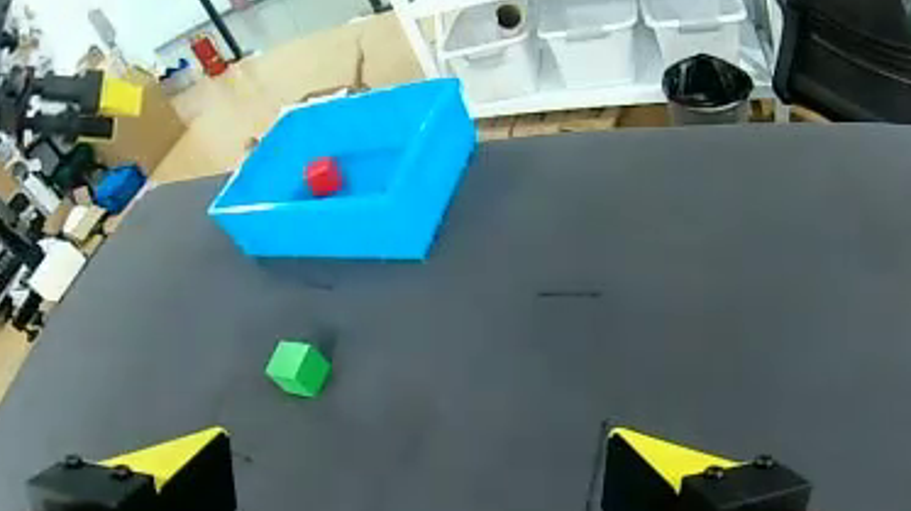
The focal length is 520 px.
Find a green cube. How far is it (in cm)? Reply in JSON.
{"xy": [299, 365], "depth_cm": 35.0}
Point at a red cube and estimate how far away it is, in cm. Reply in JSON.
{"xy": [326, 177], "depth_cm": 51.7}
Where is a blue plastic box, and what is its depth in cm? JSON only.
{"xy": [396, 125], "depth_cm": 51.9}
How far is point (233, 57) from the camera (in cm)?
389.7
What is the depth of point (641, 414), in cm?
26.4
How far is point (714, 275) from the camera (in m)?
0.302
